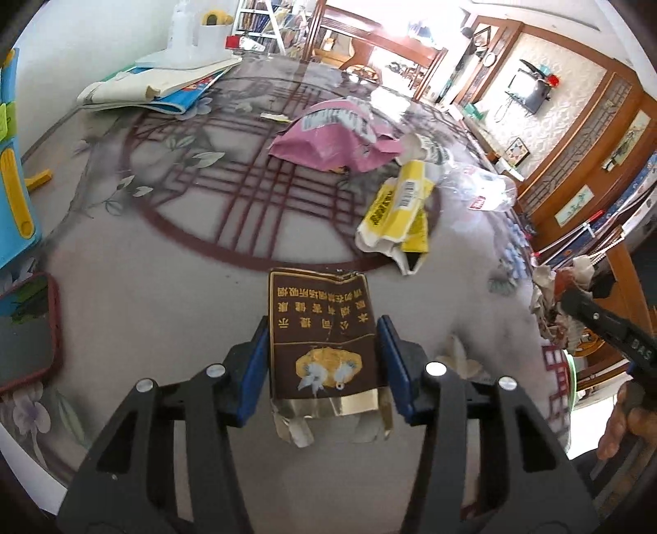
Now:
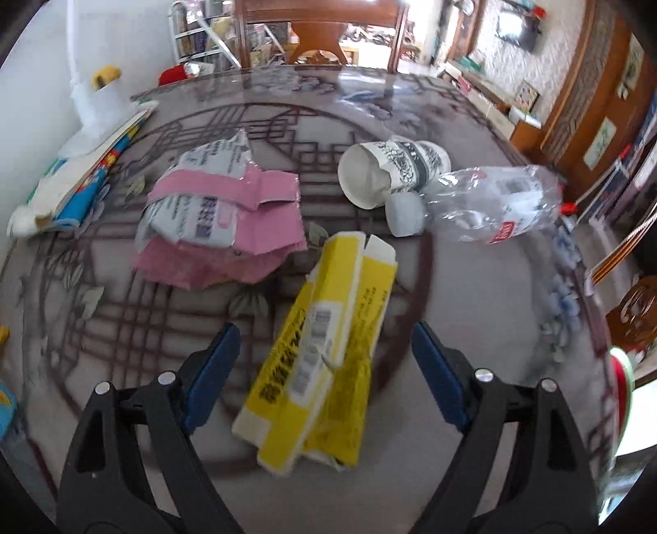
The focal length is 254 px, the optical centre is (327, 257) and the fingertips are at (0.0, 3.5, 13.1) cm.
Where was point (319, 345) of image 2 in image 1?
[411, 192]
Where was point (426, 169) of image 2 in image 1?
[442, 157]
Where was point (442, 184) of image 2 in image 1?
[451, 167]
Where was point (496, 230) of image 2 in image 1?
[475, 199]
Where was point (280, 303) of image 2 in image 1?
[367, 192]
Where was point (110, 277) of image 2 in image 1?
[232, 148]
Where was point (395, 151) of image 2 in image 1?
[429, 142]
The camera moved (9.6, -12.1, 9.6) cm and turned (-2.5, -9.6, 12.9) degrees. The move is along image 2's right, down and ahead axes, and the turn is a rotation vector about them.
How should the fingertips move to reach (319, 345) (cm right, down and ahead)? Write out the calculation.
Match in image 1: (411, 192)
Lens distortion: too large to triangulate
Estimated depth: about 9.6 cm
Right of the camera = (x - centre x) * depth / focal length = (319 - 327) * 9.6 / 254 = -0.3 cm
Down from the camera = (y - centre y) * depth / focal length = (345 - 257) * 9.6 / 254 = 3.3 cm
Offset = (right, down, depth) - fingertips = (-0.3, 3.3, 9.6) - (0.0, 3.5, 13.1) = (-0.3, -0.2, -3.5) cm
Would the fingertips close on that exact spot? maybe
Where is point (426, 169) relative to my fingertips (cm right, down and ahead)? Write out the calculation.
Match in image 1: (442, 157)
Lens distortion: too large to triangulate
Estimated depth: about 17.5 cm
Right of the camera: about 7.6 cm
Down from the camera: about -6.7 cm
Offset = (right, down, depth) - fingertips = (7.6, -6.7, 17.5) - (0.0, 3.5, 13.1) = (7.6, -10.2, 4.4) cm
Would the fingertips close on that exact spot? no
